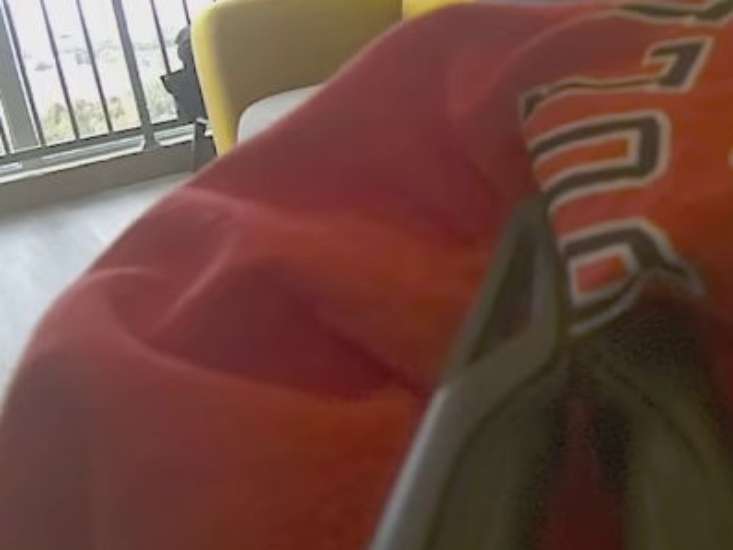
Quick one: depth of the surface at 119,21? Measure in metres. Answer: ~3.464 m
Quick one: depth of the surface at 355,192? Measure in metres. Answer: ~0.118 m
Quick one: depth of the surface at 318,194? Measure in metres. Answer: ~0.120 m
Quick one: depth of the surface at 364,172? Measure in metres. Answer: ~0.118 m
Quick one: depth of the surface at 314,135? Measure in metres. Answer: ~0.122 m
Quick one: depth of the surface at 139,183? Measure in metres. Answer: ~3.416 m
